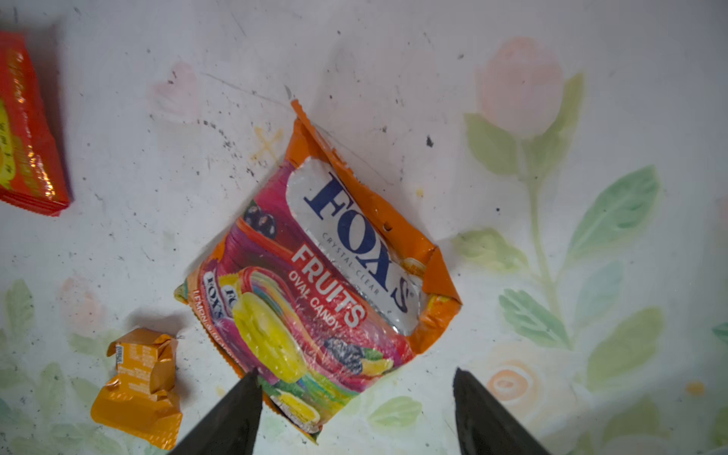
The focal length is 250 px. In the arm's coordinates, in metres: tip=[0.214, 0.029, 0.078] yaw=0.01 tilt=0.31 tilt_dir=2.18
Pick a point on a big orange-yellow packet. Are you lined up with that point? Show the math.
Big orange-yellow packet: pixel (322, 296)
Spot straight below the gripper: (365, 335)
Error right in the image ≈ -0.022 m
Error up in the image ≈ 0.018 m
Image right, in the arm's axes = (cos(yaw), sin(yaw)) = (cos(0.01), sin(0.01)) = (1.000, 0.010)
Image up, in the arm's axes = (-sin(yaw), cos(yaw)) = (-0.010, 1.000)
Move = error right · image right + error up · image up = -0.022 · (1.000, 0.010) + 0.018 · (-0.010, 1.000) = (-0.022, 0.018) m
Goal = tip + move = (0.214, 0.029) + (-0.022, 0.018) = (0.192, 0.047) m
Distance to move = √((-0.022)² + 0.018²) = 0.028 m
Lined up (within 0.02 m)? 0.028 ≥ 0.02, so no
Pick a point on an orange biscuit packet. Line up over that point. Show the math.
Orange biscuit packet: pixel (135, 406)
Spot straight below the gripper: (365, 335)
Error right in the image ≈ -0.176 m
Error up in the image ≈ -0.083 m
Image right, in the arm's axes = (cos(yaw), sin(yaw)) = (cos(0.01), sin(0.01)) = (1.000, 0.010)
Image up, in the arm's axes = (-sin(yaw), cos(yaw)) = (-0.010, 1.000)
Move = error right · image right + error up · image up = -0.176 · (1.000, 0.010) + (-0.083) · (-0.010, 1.000) = (-0.175, -0.085) m
Goal = tip + move = (0.214, 0.029) + (-0.175, -0.085) = (0.039, -0.056) m
Distance to move = √((-0.175)² + (-0.085)²) = 0.195 m
Lined up already (within 0.02 m)? 0.195 ≥ 0.02, so no
